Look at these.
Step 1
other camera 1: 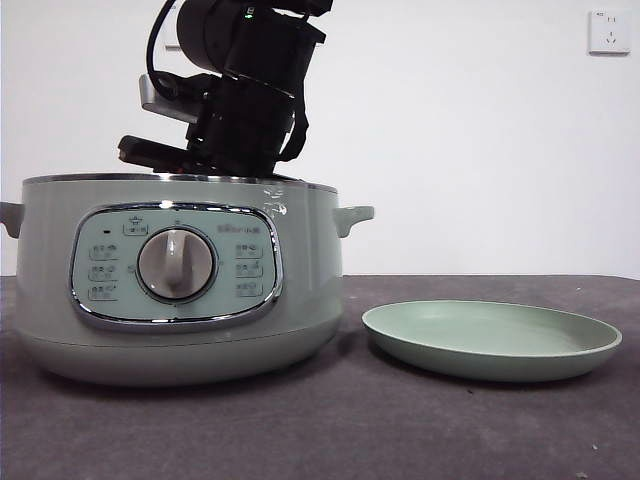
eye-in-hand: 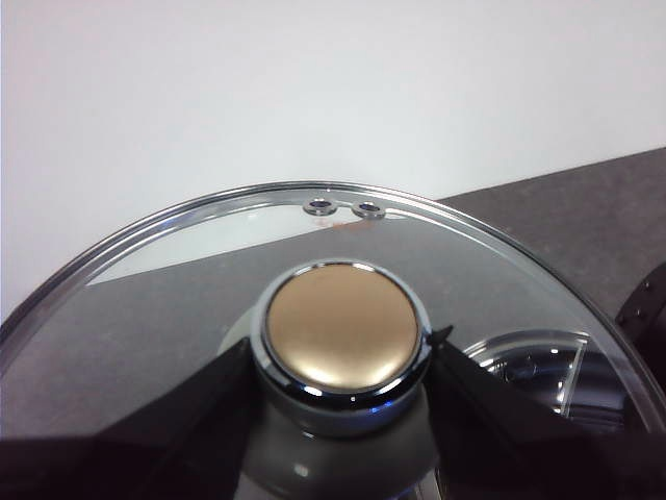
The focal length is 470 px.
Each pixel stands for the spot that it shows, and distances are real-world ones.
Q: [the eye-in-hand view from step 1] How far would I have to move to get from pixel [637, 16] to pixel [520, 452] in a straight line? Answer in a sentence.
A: Between pixel [637, 16] and pixel [520, 452], the distance is 0.934 meters.
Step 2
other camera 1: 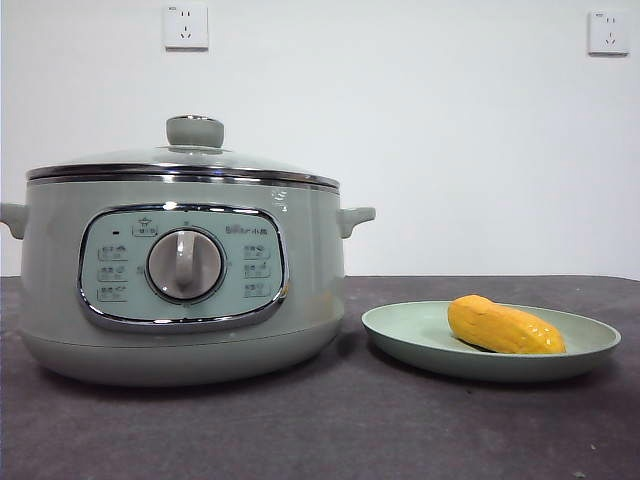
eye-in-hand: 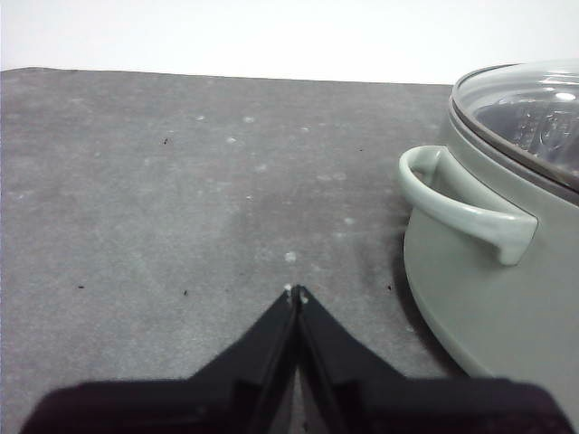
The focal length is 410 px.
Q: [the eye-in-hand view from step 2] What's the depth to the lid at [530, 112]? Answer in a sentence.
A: From the lens, the lid at [530, 112] is about 0.295 meters away.
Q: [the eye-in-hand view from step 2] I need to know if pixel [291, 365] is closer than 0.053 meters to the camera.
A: no
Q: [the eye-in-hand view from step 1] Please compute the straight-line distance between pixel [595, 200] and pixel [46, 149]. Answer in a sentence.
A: Measured in 3D, the distance from pixel [595, 200] to pixel [46, 149] is 0.885 meters.
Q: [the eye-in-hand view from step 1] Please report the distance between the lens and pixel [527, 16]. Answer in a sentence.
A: The photo places pixel [527, 16] at a depth of 0.739 meters.
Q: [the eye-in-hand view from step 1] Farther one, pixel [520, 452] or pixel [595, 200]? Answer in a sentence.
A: Out of pixel [520, 452] and pixel [595, 200], the one further from the camera is pixel [595, 200].
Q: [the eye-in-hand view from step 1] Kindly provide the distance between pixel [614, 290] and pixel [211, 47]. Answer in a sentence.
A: The estimated distance from pixel [211, 47] to pixel [614, 290] is 0.653 meters.
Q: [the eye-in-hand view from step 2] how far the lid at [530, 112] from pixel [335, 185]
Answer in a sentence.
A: Between the lid at [530, 112] and pixel [335, 185], the distance is 0.189 meters.
